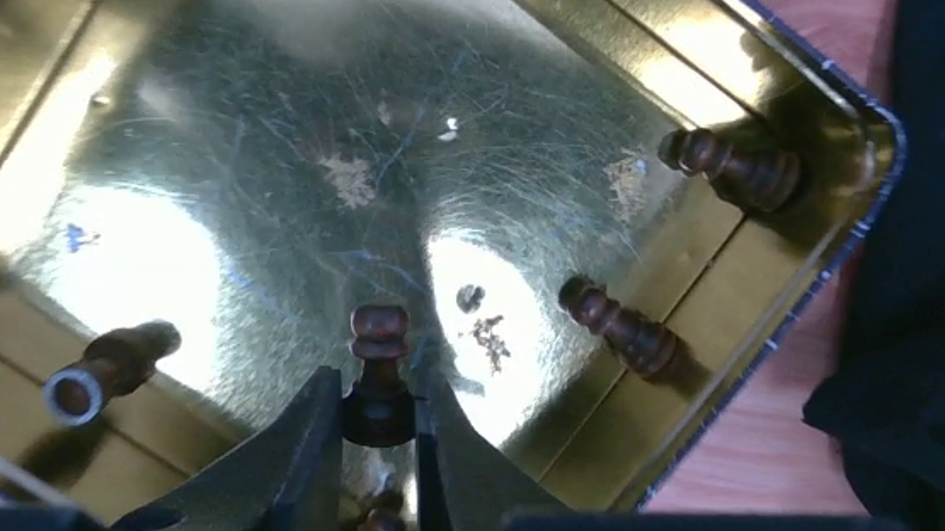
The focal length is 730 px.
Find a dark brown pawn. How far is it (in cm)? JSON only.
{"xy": [755, 177], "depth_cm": 18.1}
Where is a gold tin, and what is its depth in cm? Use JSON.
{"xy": [283, 104], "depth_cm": 18.9}
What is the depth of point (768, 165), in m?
0.18
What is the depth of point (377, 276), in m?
0.20
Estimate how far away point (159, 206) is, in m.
0.19
